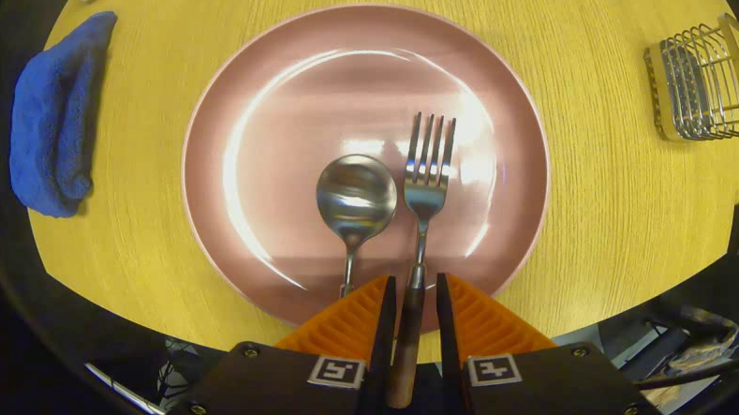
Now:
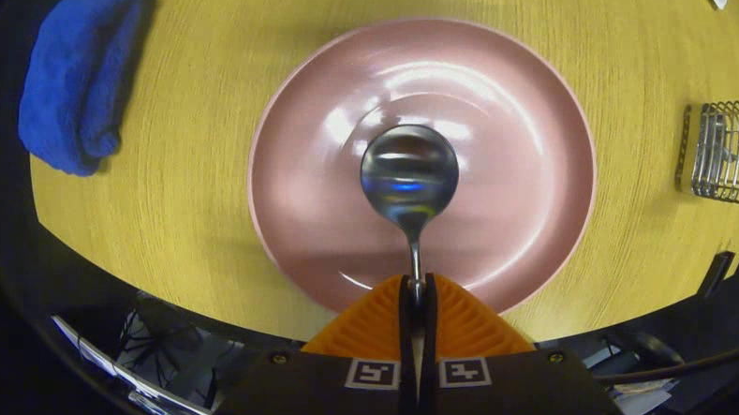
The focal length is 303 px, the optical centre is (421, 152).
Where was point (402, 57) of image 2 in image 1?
[306, 54]
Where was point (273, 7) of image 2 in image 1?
[199, 37]
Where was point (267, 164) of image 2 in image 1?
[200, 178]
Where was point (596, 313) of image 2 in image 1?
[609, 295]
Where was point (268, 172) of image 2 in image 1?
[203, 187]
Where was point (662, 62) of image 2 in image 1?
[602, 11]
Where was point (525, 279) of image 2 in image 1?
[499, 268]
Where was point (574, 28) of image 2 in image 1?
out of view
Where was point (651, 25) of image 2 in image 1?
out of view
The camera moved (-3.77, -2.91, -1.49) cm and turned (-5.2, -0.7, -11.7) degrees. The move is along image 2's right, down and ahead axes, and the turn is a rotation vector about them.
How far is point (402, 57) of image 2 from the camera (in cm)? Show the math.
Same point in image 1: (306, 54)
Lens distortion: too large to triangulate
Estimated depth ≈ 16.7 cm
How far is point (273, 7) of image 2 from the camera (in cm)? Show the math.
Same point in image 1: (199, 37)
Lens distortion: too large to triangulate
Estimated depth ≈ 17.4 cm
